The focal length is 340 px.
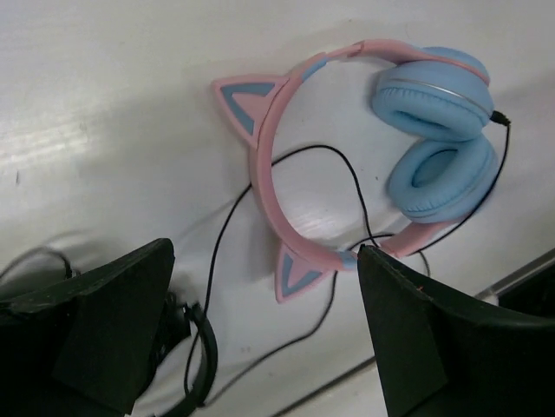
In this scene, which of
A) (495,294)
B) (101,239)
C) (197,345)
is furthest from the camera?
(495,294)

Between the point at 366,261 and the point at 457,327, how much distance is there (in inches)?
2.70

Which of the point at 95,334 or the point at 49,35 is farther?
the point at 49,35

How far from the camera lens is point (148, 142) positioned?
23.2 cm

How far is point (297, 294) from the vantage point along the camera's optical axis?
0.276 metres

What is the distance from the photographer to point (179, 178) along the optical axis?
0.804 feet

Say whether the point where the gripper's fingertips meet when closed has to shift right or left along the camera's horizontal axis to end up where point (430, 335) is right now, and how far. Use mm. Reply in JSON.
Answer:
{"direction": "right", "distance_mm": 41}

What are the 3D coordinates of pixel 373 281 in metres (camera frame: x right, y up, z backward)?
(0.035, -0.026, -0.125)

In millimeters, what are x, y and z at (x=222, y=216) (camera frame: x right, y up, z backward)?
(-43, -4, -264)

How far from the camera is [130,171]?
0.231 metres

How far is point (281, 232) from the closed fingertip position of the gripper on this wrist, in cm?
10.7

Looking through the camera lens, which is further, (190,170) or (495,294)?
(495,294)

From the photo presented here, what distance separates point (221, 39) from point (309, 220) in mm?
156

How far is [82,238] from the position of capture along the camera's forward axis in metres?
0.227

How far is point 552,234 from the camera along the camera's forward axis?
1.505 ft

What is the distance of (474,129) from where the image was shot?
25.3 cm

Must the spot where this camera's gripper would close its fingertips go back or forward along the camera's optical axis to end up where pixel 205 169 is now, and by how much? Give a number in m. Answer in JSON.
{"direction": "forward", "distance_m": 0.102}

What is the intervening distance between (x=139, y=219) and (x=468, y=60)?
0.854 feet

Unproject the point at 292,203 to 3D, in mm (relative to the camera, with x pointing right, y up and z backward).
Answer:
(13, 7, -287)

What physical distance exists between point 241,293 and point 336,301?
99 millimetres

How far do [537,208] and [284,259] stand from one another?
0.370 meters

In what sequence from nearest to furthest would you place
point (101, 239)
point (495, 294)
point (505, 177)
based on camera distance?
1. point (101, 239)
2. point (505, 177)
3. point (495, 294)

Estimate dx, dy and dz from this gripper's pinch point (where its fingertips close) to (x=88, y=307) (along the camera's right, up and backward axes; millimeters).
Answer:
(-41, -7, 65)

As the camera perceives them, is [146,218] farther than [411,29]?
No

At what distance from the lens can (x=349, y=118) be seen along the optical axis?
0.957ft

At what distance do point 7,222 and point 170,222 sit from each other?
0.098 metres

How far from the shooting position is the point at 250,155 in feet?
0.833
